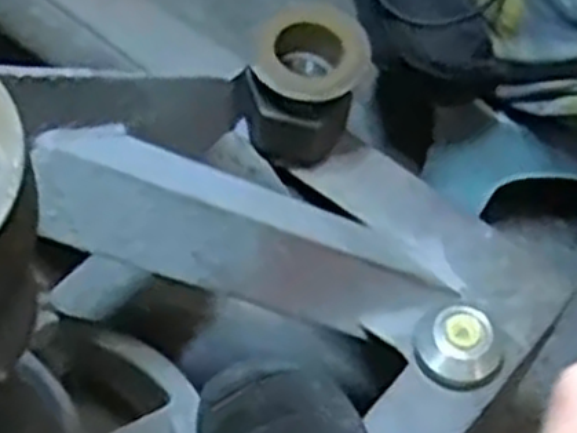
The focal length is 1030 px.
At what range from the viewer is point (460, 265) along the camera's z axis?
0.770m

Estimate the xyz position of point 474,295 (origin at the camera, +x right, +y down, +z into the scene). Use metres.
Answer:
(0.137, 0.059, 0.755)

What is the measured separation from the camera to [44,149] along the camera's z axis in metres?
0.621

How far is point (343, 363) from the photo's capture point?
3.281 feet

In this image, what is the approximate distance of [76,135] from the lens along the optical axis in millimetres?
646

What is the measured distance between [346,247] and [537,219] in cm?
42.5

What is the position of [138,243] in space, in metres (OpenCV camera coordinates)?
(-0.098, 0.018, 0.667)

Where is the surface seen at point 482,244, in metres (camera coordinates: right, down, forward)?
(0.148, 0.022, 0.780)

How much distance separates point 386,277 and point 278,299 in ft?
0.262

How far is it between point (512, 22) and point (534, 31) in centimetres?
2.2

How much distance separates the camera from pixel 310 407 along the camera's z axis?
0.631 m

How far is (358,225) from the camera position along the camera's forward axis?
0.768 meters

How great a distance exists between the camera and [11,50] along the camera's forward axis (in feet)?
4.083

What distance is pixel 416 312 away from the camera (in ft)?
2.408

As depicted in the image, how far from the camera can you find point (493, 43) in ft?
2.943
